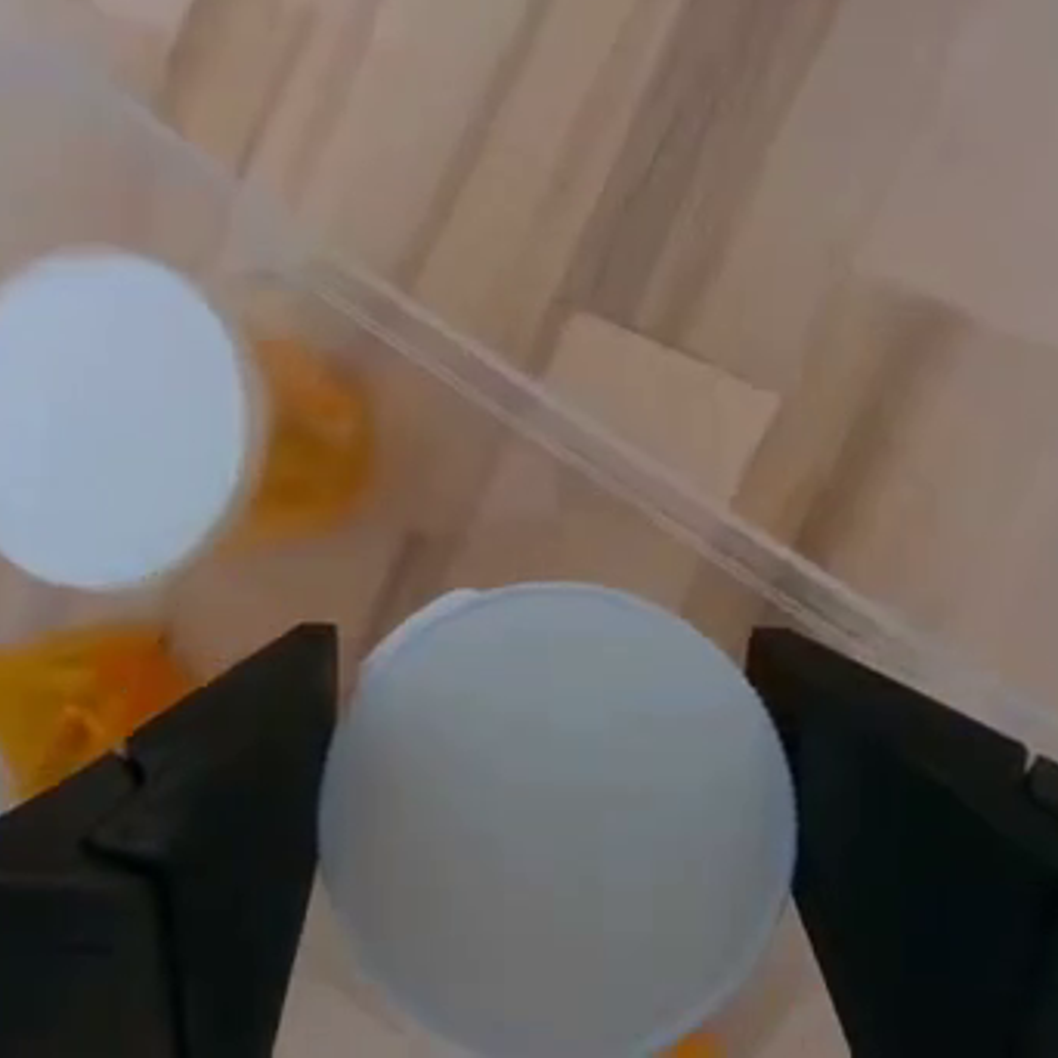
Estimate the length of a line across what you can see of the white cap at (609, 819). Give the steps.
True span ~ 4.2 cm
Edges: (323, 819), (793, 819)
Apparent span = 793 - 323 = 470 px
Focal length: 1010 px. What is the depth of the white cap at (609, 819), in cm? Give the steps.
Distance from the camera = focal length * true span / apparent span = 1010 * 4.2 / 470 = 9.0 cm
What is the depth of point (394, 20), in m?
0.19
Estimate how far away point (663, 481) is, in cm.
18.4
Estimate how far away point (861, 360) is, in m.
0.18
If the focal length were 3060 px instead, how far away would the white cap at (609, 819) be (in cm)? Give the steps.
Distance from the camera = focal length * true span / apparent span = 3060 * 4.2 / 470 = 27.3 cm
